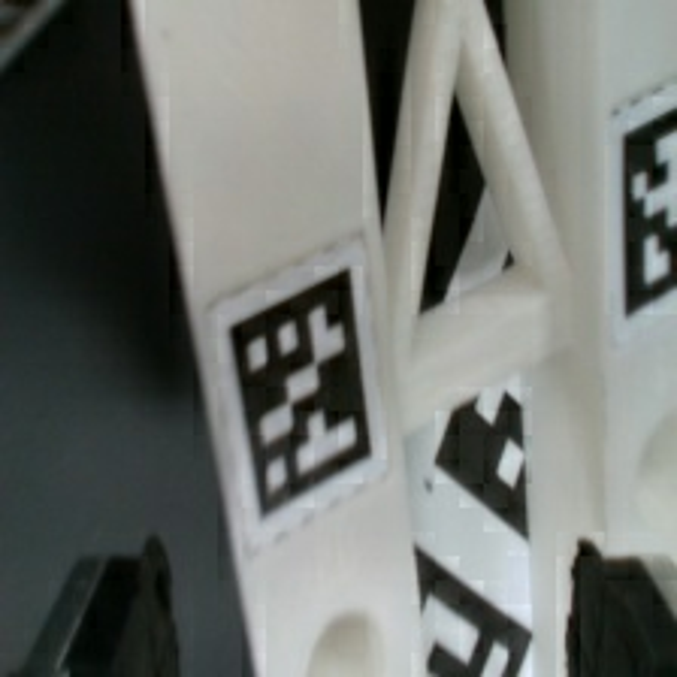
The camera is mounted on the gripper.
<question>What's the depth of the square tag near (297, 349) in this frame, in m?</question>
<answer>Close to 0.076 m.</answer>
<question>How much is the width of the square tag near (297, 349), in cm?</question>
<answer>Probably around 2.5 cm.</answer>
